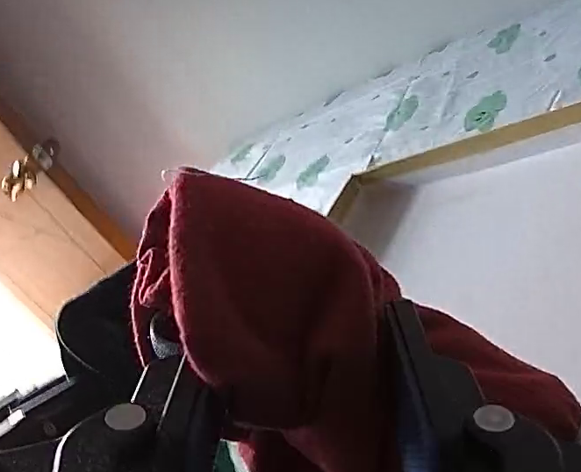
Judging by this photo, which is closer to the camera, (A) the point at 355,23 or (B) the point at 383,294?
(B) the point at 383,294

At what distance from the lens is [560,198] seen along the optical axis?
318mm

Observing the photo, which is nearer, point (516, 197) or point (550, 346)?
point (550, 346)

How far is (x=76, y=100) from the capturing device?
1039 mm

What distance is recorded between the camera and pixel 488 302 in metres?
0.30

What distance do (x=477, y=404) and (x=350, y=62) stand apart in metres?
0.71

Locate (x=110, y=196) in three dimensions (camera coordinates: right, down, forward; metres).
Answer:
(-0.417, -0.086, 1.198)

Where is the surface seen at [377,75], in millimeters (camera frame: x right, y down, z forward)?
(124, -227, 735)

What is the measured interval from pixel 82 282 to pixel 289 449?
52.37 inches

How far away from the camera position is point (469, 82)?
0.53 m

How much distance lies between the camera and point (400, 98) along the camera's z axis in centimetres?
61.9

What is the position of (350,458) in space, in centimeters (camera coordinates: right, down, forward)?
(1.1, 4.4, 9.9)

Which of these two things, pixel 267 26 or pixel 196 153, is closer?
pixel 267 26

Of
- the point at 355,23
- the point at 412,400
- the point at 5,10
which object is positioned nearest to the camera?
the point at 412,400

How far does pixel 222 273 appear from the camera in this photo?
10.3 centimetres

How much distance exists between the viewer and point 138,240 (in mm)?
1255

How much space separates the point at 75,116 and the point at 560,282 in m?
1.04

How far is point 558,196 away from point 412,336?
0.27 metres

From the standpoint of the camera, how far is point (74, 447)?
2.87 inches

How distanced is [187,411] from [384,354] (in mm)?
42

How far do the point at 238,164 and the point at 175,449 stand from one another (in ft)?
2.55

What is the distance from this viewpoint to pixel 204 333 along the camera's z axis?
96mm

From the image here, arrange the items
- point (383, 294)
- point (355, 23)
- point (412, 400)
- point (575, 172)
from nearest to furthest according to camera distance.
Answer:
1. point (412, 400)
2. point (383, 294)
3. point (575, 172)
4. point (355, 23)
